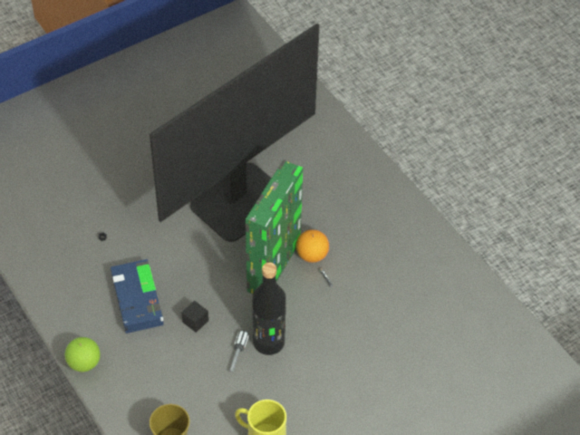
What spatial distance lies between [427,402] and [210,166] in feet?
2.47

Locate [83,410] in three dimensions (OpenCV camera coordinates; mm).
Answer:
(-594, 555, 3737)

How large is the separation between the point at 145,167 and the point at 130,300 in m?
0.44

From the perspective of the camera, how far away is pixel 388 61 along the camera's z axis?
4.60m

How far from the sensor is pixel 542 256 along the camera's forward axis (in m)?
4.09

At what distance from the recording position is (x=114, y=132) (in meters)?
3.46

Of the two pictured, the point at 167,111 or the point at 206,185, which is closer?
the point at 206,185

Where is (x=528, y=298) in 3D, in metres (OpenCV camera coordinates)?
(0.736, 0.250, 3.997)

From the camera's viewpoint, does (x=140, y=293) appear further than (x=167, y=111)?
No

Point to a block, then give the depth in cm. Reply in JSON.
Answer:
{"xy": [195, 316], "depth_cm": 305.4}

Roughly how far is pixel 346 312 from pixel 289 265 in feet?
0.63

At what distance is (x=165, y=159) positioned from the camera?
9.637 feet

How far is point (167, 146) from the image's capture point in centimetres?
290.9

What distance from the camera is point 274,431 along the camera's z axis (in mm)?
2801

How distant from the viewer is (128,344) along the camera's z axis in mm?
3056

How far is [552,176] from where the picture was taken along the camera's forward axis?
4.29 metres

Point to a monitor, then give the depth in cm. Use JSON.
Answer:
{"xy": [234, 137], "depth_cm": 309.1}

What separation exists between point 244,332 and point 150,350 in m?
0.22

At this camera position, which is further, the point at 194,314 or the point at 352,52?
the point at 352,52
